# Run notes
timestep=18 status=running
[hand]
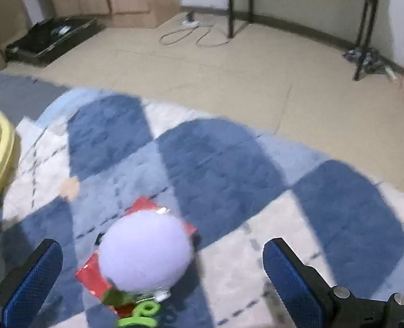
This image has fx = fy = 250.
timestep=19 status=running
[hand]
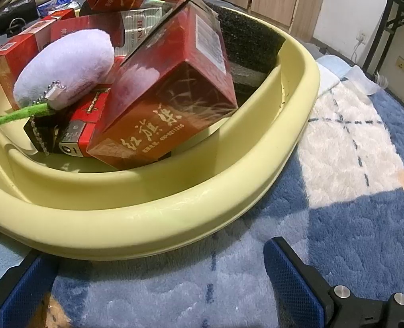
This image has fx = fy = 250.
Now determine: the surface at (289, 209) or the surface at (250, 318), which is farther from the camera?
the surface at (289, 209)

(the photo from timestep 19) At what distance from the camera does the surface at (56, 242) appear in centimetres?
6.9 cm

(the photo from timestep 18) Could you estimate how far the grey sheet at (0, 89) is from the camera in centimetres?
37.3 cm

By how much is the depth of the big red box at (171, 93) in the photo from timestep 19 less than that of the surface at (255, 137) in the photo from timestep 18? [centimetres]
17.7 cm

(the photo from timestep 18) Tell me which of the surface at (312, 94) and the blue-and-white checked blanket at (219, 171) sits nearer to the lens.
the blue-and-white checked blanket at (219, 171)

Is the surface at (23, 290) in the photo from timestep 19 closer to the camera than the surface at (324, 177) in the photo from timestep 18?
yep

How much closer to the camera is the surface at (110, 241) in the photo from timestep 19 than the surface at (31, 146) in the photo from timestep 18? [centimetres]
19.7 cm

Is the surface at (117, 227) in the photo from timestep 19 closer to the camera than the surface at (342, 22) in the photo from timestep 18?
yep

